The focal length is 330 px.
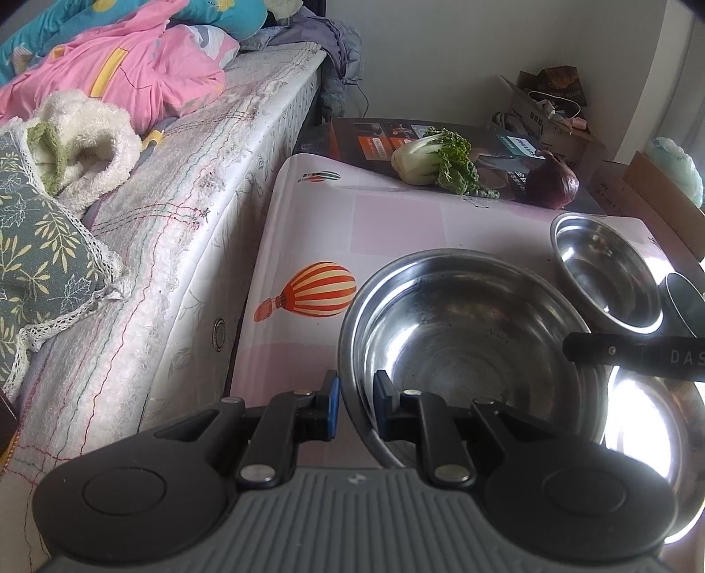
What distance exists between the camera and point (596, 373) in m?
0.152

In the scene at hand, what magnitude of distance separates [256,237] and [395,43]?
4.512 ft

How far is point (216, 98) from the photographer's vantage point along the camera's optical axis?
1.619ft

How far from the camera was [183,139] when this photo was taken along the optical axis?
1.253 feet

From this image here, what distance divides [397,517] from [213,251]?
1.277ft

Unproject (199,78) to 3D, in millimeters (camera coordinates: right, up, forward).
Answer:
(-309, 443, 488)

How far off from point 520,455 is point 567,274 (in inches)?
10.64

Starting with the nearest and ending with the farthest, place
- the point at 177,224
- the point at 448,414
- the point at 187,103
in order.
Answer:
1. the point at 448,414
2. the point at 177,224
3. the point at 187,103

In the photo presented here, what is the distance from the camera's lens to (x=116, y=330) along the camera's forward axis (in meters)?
0.186

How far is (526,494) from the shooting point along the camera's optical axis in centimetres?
4.9

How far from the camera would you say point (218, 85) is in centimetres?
50.8

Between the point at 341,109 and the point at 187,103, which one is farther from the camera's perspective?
the point at 341,109

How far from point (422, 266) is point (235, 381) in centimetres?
17.7

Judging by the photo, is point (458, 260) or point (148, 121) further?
point (148, 121)

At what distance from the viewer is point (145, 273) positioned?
0.741 feet

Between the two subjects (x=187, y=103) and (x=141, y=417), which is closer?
(x=141, y=417)

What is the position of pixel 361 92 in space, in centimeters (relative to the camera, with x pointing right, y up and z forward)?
(3.2, 107.5, 144.4)

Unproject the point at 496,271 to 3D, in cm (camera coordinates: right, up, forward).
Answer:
(9.1, 2.0, 19.9)

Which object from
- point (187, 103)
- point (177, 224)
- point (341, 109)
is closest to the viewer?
point (177, 224)

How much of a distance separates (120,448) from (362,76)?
176.0cm

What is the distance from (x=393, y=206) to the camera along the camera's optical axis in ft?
1.188

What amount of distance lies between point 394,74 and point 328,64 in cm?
43.1

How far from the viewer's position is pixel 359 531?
45mm
